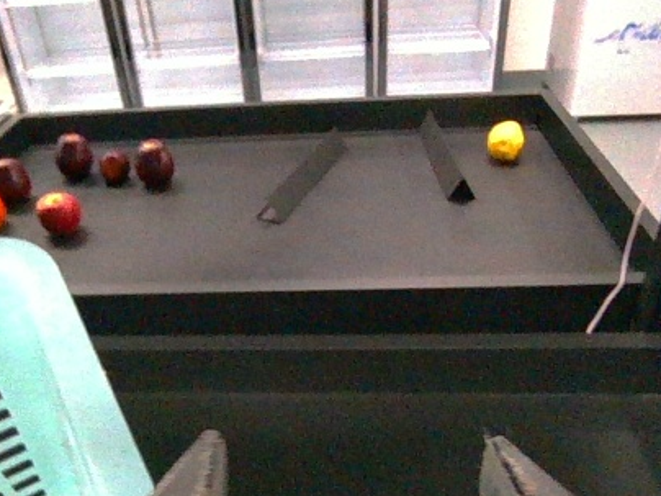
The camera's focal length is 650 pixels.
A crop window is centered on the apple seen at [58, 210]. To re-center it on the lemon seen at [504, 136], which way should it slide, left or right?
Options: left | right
right

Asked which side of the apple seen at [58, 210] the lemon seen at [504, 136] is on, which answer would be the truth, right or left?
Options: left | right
right

